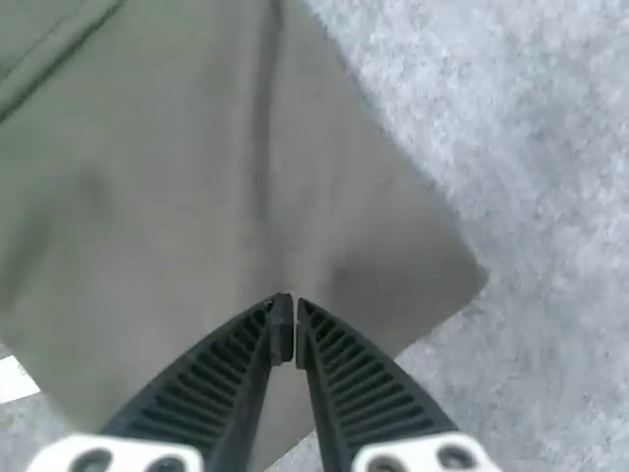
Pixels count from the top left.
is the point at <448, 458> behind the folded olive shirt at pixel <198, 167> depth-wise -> Nope
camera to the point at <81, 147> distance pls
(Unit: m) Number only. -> 0.16
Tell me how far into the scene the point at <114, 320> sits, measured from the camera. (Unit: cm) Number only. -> 17
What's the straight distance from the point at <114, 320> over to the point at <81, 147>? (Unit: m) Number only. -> 0.07
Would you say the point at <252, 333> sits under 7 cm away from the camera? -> Nope
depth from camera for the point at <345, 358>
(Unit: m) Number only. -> 0.11
